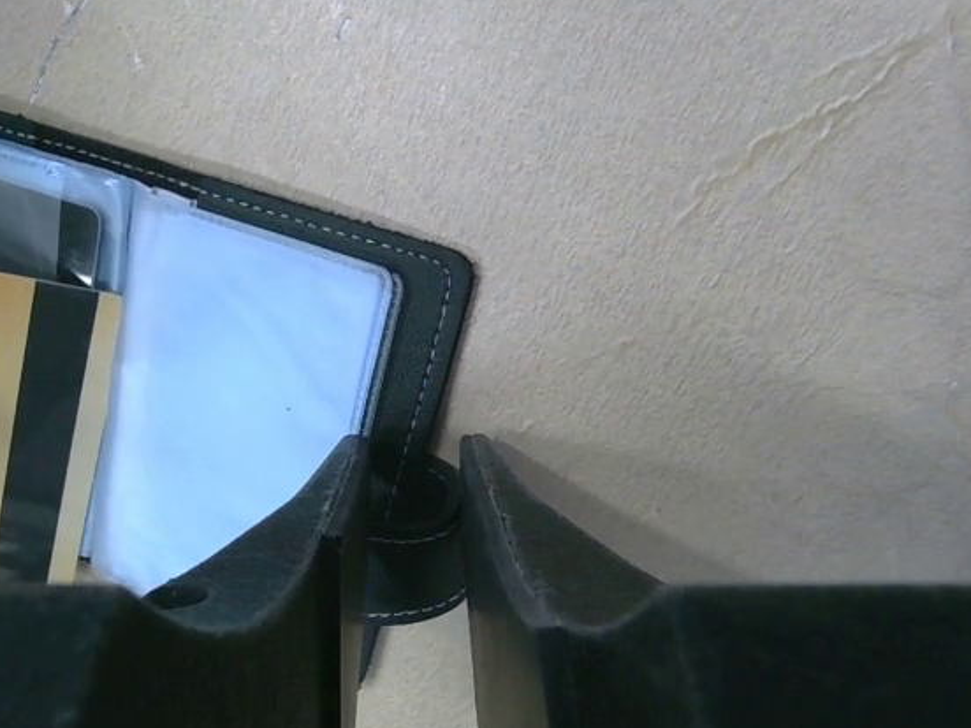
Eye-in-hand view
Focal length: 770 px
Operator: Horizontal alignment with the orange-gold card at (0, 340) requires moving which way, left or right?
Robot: left
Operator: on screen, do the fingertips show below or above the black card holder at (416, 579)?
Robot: Above.
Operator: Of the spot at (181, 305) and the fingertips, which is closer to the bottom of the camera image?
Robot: The fingertips.
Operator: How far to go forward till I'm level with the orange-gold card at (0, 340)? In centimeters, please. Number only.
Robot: 2.4
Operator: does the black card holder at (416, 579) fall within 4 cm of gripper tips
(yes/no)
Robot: Yes.
